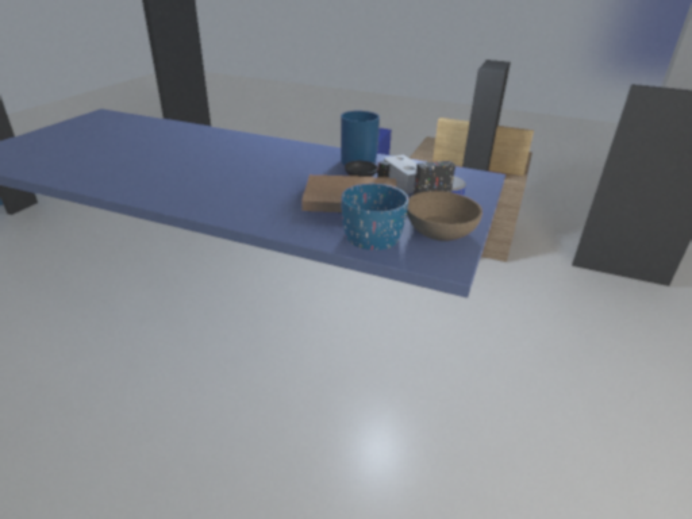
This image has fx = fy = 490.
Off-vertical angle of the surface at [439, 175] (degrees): 0
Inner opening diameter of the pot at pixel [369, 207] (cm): 13.0
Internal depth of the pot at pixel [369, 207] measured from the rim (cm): 8.5
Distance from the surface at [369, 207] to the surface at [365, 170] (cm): 28.4
